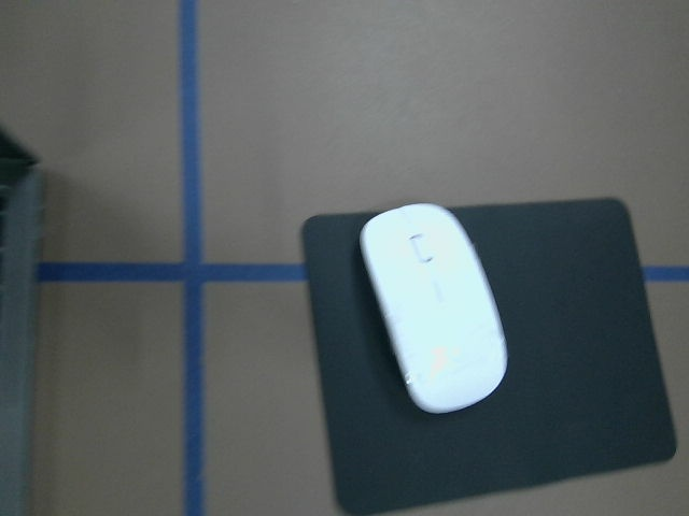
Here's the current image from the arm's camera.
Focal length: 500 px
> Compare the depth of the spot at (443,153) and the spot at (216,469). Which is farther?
spot at (443,153)
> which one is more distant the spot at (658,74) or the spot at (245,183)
spot at (658,74)
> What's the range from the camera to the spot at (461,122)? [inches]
12.2
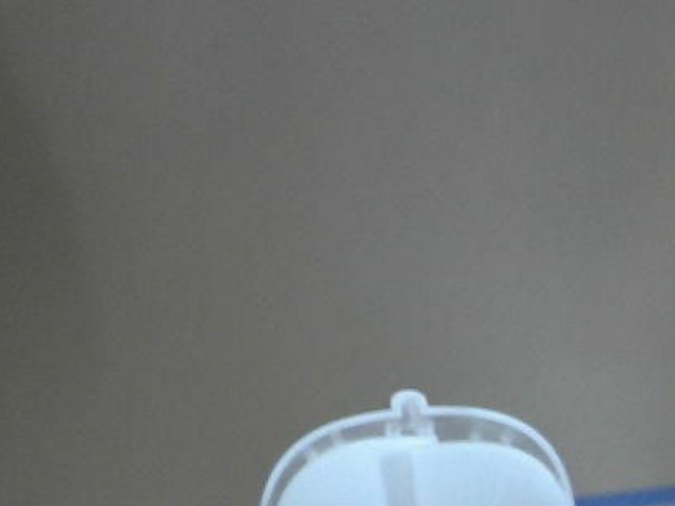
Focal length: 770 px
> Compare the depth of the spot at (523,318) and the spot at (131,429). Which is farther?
spot at (523,318)
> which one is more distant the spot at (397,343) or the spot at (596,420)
spot at (596,420)
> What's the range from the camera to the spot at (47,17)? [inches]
9.0
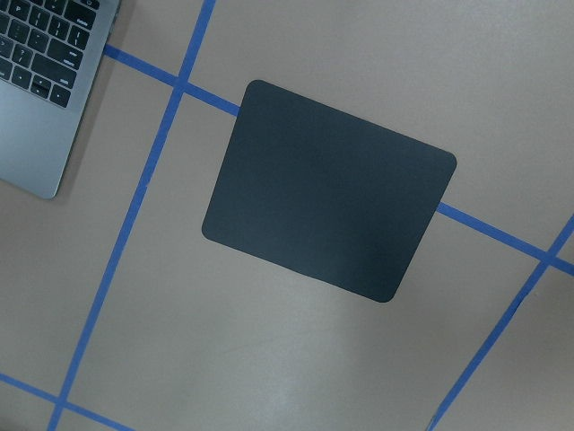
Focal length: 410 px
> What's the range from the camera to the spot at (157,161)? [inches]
15.9
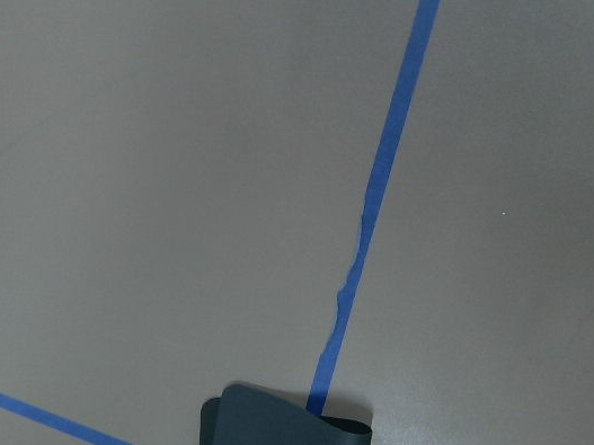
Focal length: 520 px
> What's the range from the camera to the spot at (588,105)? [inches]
10.2
